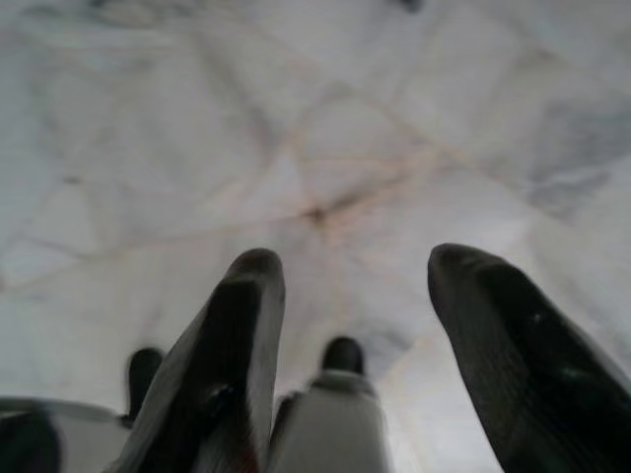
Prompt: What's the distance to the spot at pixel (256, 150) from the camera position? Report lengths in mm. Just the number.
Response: 715

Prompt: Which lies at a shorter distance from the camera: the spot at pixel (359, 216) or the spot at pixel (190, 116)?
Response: spot at pixel (359, 216)

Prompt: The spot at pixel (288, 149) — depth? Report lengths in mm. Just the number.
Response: 701

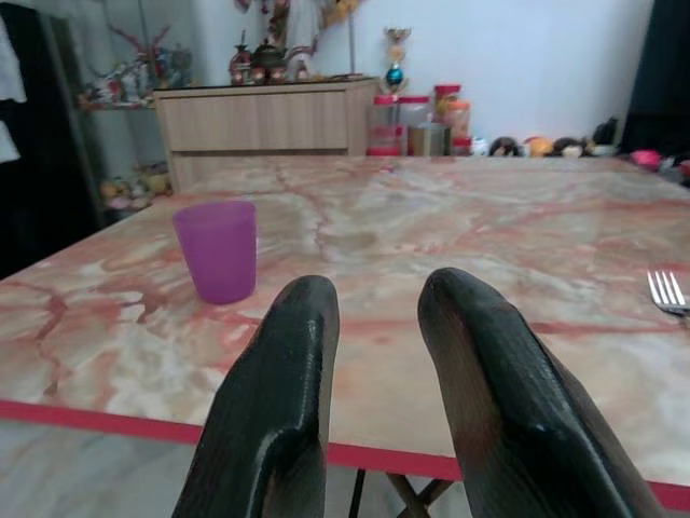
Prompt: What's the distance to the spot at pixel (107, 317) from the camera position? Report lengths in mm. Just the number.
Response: 361

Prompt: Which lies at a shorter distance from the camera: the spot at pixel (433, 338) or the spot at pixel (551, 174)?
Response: spot at pixel (433, 338)

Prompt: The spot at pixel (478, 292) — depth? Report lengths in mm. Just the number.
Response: 82

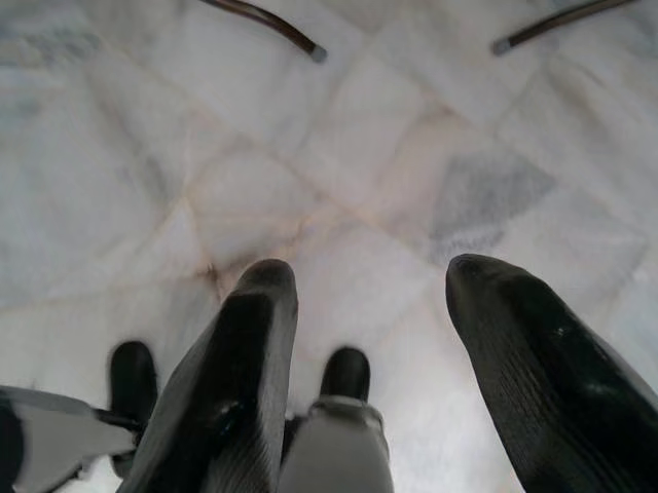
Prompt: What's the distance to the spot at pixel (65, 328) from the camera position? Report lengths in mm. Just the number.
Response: 634

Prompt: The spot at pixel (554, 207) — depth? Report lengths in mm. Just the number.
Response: 668

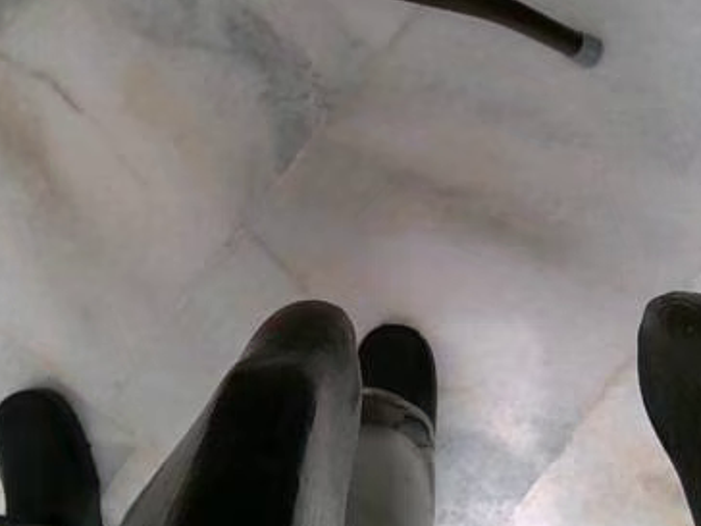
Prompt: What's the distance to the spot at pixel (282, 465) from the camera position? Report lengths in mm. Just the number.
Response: 64

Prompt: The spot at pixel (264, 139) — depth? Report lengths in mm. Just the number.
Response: 652

